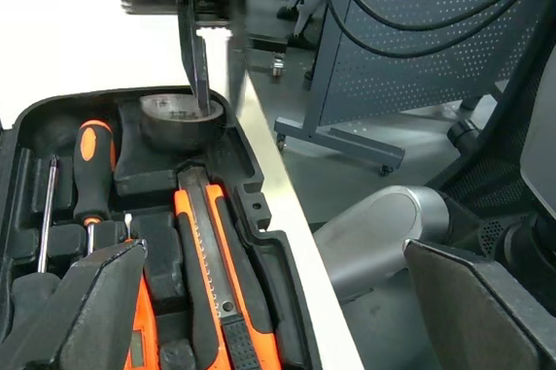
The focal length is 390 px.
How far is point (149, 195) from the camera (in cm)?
23.1
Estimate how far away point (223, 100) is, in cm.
26.9
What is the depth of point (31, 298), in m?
0.170
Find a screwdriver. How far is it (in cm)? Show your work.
Pixel: (94, 149)
Opposite edges: (77, 187), (110, 187)
Size in pixels = 110 − 77 = 33 px
Physical size ≈ 1.8 cm
Distance = focal length × physical size / size in pixels = 390 × 1.8 / 33 = 21.3 cm
